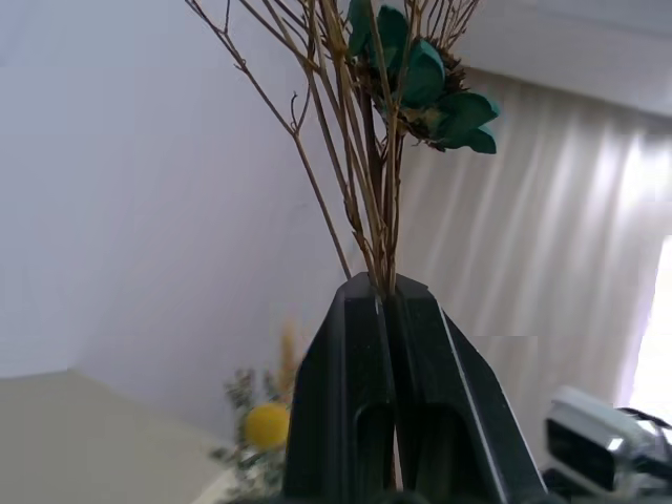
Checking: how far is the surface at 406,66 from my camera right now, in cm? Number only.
9.6

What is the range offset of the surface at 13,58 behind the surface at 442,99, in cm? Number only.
46.8

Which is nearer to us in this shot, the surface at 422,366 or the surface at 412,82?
surface at 422,366

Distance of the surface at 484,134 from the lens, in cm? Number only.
10.6

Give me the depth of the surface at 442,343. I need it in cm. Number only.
6.9

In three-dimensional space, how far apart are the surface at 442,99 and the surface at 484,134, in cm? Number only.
1.5

